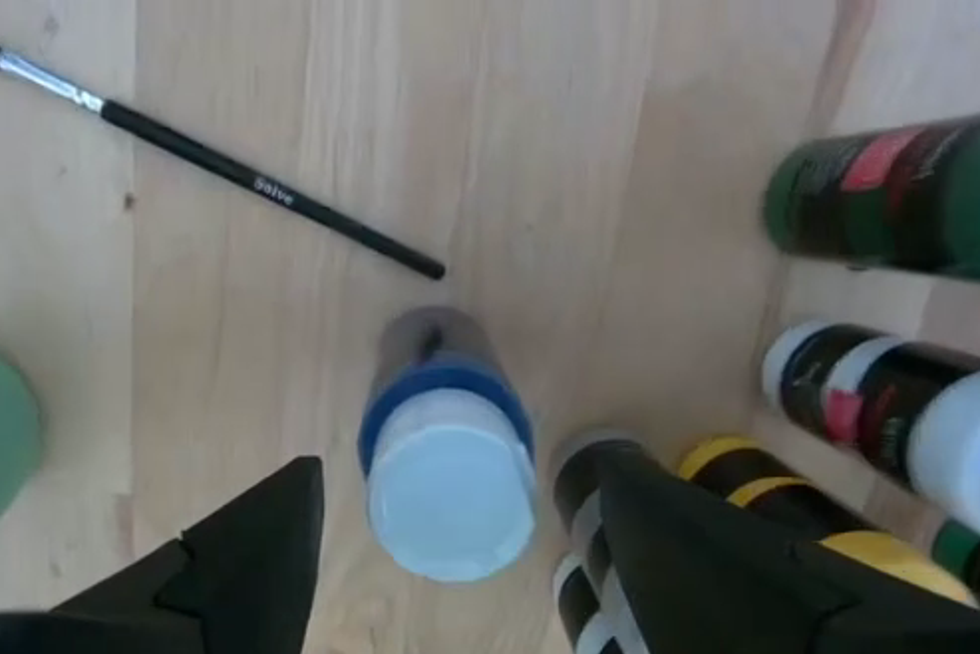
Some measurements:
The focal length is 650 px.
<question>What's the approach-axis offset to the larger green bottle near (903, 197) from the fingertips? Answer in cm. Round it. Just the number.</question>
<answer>4</answer>
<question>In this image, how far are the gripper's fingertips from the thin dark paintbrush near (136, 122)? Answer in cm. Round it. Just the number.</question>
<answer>13</answer>
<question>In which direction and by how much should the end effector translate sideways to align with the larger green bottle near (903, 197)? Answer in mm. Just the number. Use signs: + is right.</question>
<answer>+91</answer>
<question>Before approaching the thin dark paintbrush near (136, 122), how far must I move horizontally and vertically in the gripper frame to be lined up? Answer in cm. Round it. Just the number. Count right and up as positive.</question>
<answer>-8, +6</answer>
